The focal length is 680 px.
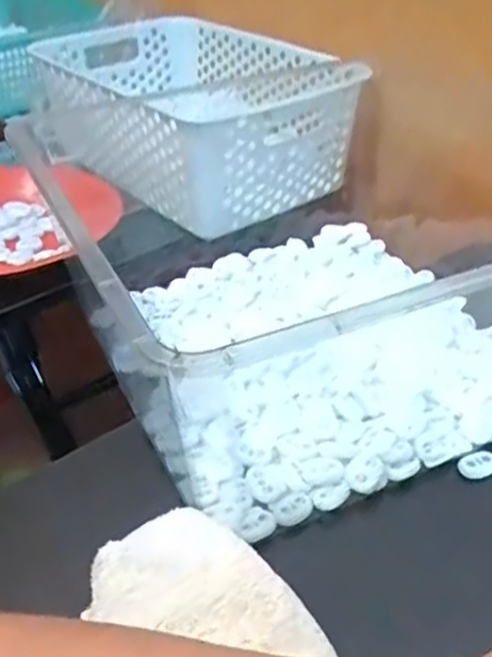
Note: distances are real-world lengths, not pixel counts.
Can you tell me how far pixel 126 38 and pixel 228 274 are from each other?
42.8cm

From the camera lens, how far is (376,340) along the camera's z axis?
45.1cm

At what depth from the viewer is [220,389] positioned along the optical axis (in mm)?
405

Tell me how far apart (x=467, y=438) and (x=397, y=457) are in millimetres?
47

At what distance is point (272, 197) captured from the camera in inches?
24.52

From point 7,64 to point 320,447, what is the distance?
704mm

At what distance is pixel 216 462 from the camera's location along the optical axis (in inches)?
14.84

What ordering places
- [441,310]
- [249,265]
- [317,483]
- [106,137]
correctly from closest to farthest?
[317,483] < [441,310] < [249,265] < [106,137]

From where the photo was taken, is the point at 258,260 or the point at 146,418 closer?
the point at 146,418

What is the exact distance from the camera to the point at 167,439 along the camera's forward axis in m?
0.389

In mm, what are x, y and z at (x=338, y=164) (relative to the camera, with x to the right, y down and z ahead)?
(90, -159, 673)

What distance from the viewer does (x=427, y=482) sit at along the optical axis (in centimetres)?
37.1

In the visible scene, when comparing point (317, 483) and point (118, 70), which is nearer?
point (317, 483)

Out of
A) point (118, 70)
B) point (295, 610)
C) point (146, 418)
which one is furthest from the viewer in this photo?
point (118, 70)

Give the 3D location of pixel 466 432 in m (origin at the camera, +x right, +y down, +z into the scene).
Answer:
(0.126, 0.060, 0.392)

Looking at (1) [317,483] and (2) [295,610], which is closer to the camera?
(2) [295,610]

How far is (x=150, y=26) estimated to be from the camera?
802mm

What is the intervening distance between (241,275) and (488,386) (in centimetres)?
20.1

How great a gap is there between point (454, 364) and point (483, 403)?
35mm

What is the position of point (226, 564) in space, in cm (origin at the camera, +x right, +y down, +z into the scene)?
(-0.8, 10.1, 29.0)

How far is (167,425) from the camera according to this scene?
39.7 cm

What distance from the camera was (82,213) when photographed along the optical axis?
679 millimetres

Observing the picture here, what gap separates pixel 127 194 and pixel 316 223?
0.199m
